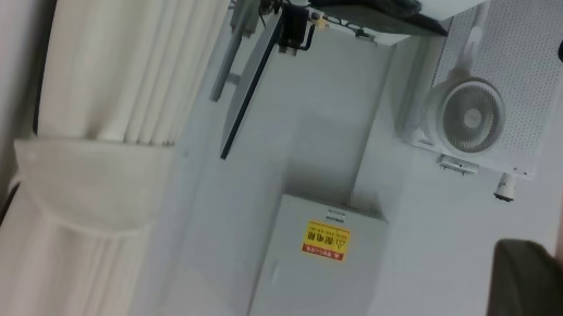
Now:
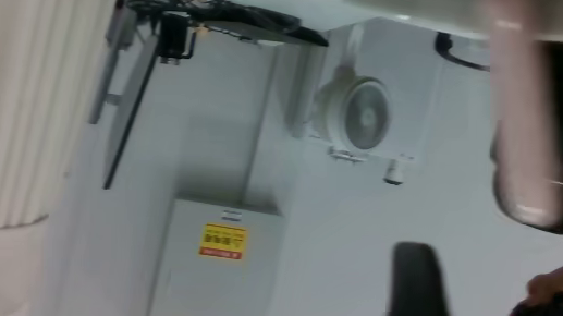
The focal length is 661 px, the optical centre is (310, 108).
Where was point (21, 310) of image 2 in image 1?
[144, 226]
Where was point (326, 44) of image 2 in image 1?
[445, 34]
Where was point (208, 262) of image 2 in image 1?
[310, 259]
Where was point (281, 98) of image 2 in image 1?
[393, 102]
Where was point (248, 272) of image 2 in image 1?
[349, 275]
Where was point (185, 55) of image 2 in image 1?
[303, 46]
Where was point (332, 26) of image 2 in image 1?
[454, 12]
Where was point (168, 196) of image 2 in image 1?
[276, 191]
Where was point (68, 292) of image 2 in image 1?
[176, 275]
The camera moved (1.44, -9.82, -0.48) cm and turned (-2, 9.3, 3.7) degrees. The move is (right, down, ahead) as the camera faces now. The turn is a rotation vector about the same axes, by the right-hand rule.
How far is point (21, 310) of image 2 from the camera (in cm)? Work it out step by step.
Match in image 1: (144, 226)
Lens distortion: small
Without the rotation = (144, 226) rotated by (2, -9.3, -3.7) degrees = (33, 223)
Parallax in y = 223 − 310 = -87 px
Pixels from centre = 223 − 108 = 115 px
Depth = (focal length × move down − pixels from centre × move ahead) / parallax = (661 × (-9.82) − 115 × (-0.48)) / (-87) = (-6491.02 − (-55.2)) / (-87) = -6435.82 / (-87) = 74.0 cm
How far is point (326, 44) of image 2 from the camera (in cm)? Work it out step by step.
Match in image 1: (445, 34)
Lens distortion: small
Without the rotation = (445, 34) rotated by (2, -9.3, -3.7) degrees = (331, 7)
Parallax in y = 7 − 44 = -37 px
Pixels from centre = 7 − 108 = -101 px
Depth = (focal length × move down − pixels from centre × move ahead) / parallax = (661 × (-9.82) − (-101) × (-0.48)) / (-37) = (-6491.02 − 48.48) / (-37) = -6539.5 / (-37) = 176.7 cm
